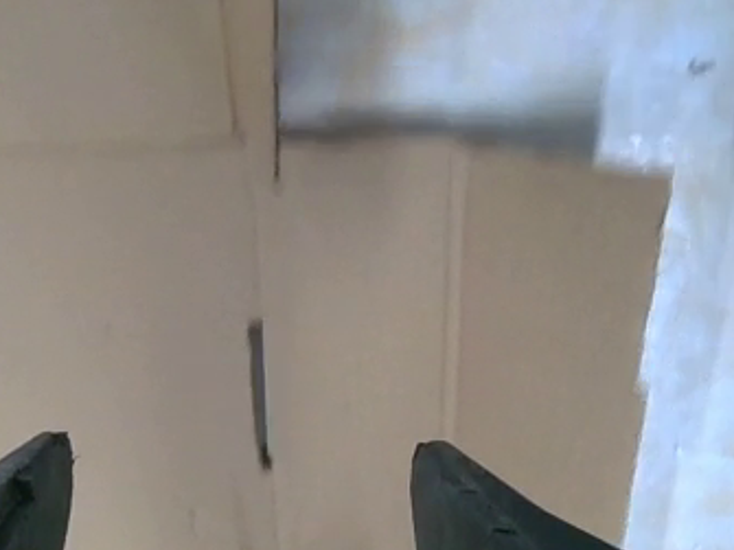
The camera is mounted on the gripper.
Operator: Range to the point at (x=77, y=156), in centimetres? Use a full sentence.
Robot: The distance from the camera to the point at (x=77, y=156) is 27.4 centimetres.
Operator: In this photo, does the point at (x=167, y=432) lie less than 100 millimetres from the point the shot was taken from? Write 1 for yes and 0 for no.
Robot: 0
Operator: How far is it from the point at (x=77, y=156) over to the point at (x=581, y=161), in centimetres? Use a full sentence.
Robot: The point at (x=77, y=156) and the point at (x=581, y=161) are 15.9 centimetres apart.
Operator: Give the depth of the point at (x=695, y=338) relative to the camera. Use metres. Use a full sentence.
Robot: The point at (x=695, y=338) is at a depth of 0.289 metres.
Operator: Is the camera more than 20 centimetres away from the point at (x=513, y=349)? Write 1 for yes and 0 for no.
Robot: 1
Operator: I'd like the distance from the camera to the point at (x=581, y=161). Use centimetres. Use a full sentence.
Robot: The range from the camera to the point at (x=581, y=161) is 27.5 centimetres.
